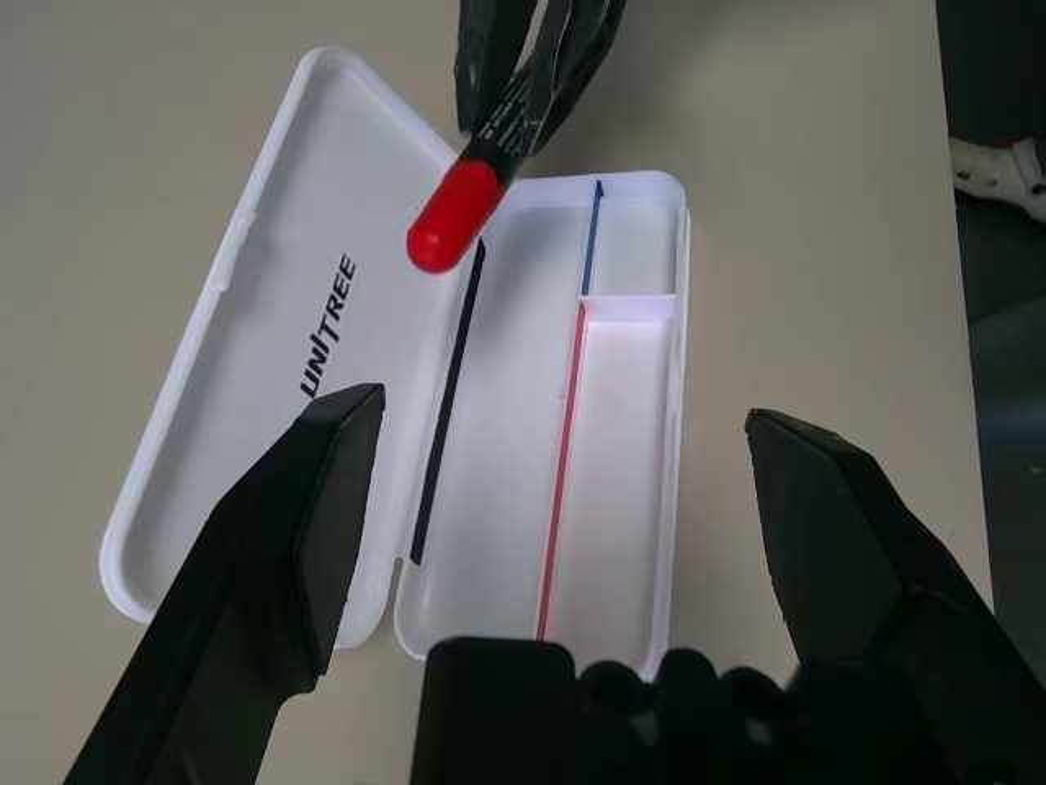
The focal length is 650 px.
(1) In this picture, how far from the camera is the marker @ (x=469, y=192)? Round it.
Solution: Approximately 18 centimetres.
